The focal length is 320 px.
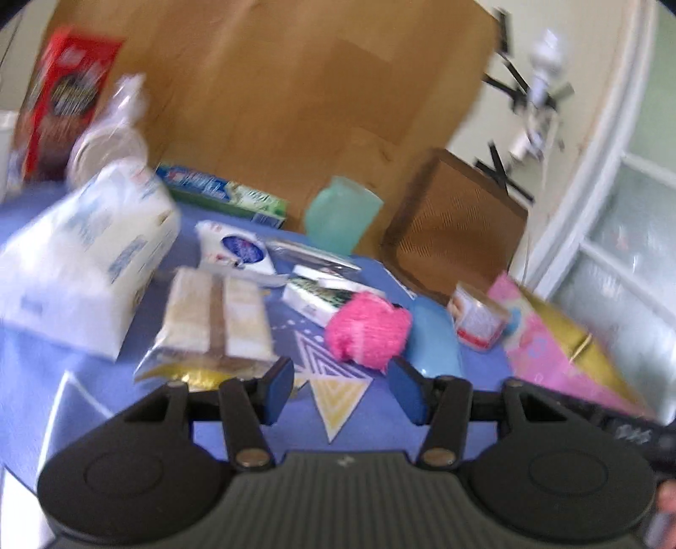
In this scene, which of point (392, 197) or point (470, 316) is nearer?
point (470, 316)

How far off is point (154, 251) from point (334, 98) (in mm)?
366

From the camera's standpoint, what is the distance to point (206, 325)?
0.484 ft

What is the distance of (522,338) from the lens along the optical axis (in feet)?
1.184

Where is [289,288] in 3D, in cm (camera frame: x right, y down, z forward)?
(-4.7, -0.1, 25.3)

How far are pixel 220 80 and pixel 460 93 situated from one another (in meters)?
0.391

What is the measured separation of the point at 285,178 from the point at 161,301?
12.81 inches

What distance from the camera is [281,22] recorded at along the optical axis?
317 mm

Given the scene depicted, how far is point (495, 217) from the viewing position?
0.581m

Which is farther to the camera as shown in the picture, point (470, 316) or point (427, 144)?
point (427, 144)

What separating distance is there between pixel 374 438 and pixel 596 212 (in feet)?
2.512

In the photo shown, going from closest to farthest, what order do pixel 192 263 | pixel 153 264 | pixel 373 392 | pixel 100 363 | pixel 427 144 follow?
pixel 100 363 → pixel 153 264 → pixel 373 392 → pixel 192 263 → pixel 427 144

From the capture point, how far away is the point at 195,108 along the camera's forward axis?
356mm

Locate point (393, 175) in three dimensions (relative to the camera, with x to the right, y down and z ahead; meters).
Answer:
(0.080, -0.193, 0.507)

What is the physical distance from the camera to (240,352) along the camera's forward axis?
0.478 feet

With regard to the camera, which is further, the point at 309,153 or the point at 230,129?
the point at 309,153

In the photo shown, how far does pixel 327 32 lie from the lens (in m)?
0.342

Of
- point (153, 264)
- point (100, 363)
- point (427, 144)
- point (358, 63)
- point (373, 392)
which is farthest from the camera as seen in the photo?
point (427, 144)

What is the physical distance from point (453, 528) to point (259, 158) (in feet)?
1.558

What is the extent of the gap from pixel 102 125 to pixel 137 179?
14.6 cm

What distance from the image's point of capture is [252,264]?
259 mm

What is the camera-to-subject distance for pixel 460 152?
0.516 m

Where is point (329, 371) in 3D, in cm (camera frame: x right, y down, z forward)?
(-1.1, 5.6, 21.0)
